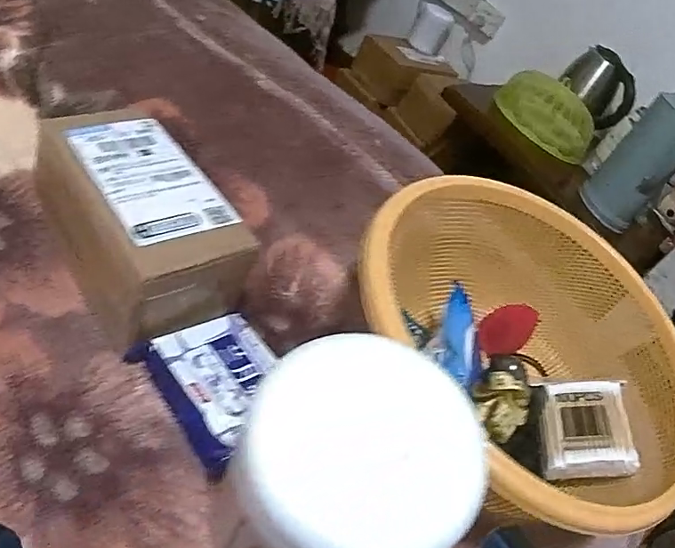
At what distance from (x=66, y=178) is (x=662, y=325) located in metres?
0.461

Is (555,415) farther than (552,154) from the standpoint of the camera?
No

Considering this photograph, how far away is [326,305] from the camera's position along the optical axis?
0.425m

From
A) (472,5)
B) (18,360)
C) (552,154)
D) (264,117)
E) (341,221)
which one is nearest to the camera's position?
(18,360)

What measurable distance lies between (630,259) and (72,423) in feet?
3.364

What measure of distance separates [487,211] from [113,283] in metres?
0.290

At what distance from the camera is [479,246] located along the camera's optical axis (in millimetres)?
449

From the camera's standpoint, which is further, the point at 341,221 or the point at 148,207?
the point at 341,221

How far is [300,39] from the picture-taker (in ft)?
5.111

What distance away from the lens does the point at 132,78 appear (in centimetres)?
51.9

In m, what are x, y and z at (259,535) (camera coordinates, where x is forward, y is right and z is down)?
(0.189, -0.028, 0.098)

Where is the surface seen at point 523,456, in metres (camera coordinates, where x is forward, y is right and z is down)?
(0.343, 0.129, 0.117)

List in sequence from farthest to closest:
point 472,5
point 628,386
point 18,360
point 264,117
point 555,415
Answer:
point 472,5 > point 264,117 > point 628,386 > point 555,415 > point 18,360

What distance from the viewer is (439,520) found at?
184 millimetres

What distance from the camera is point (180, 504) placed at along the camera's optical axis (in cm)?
27.9

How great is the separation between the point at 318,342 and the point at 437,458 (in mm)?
66

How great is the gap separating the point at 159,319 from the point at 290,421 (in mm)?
167

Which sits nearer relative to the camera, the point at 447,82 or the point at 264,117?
the point at 264,117

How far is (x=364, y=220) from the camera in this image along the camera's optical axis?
0.487 metres

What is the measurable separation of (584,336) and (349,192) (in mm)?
245

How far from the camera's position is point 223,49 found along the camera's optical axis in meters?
0.613

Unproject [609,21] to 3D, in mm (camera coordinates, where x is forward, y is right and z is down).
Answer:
(1247, 745, -706)

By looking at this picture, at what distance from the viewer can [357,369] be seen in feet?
0.701
